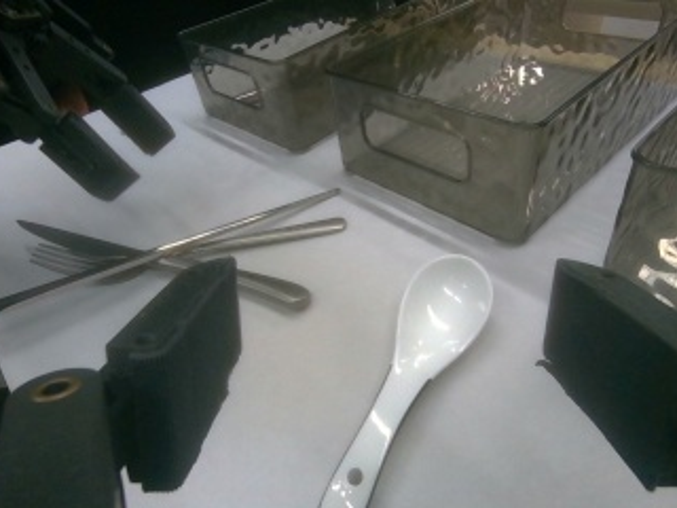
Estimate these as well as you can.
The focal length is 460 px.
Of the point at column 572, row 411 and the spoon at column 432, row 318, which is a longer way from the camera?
The spoon at column 432, row 318.

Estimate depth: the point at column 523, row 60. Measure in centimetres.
45.0 centimetres.

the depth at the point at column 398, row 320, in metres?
0.223 metres.

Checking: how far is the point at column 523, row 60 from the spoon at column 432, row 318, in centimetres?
34.0 centimetres.

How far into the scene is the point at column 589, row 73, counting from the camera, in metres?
0.414 metres.

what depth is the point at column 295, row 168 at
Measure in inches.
14.3 inches.

